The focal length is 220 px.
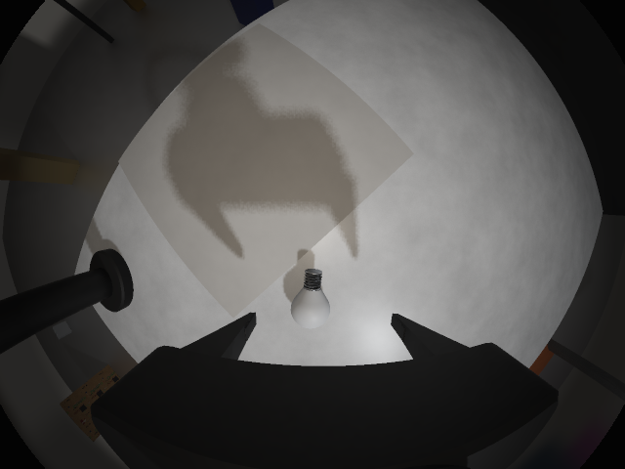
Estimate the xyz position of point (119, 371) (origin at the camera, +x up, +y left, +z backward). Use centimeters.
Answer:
(-121.3, 170.6, -114.5)

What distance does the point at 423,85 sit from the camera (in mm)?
202

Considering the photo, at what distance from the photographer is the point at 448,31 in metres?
0.190

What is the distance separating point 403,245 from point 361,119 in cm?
14.0

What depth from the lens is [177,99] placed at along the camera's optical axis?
204mm

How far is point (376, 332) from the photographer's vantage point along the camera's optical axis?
0.751ft

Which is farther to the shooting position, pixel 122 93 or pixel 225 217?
pixel 122 93

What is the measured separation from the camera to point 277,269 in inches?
8.69

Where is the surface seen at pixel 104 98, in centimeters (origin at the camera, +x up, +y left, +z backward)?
(108.0, 165.3, -94.1)

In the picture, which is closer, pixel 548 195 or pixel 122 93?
pixel 548 195

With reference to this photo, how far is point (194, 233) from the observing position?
218 mm

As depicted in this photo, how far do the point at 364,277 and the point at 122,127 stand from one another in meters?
1.705

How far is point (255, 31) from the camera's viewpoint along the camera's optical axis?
19.4 cm

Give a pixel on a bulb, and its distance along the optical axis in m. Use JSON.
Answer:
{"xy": [311, 302], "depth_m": 0.191}

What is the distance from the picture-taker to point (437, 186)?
0.701 feet

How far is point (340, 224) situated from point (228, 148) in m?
0.143

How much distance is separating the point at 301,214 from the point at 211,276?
0.119 m
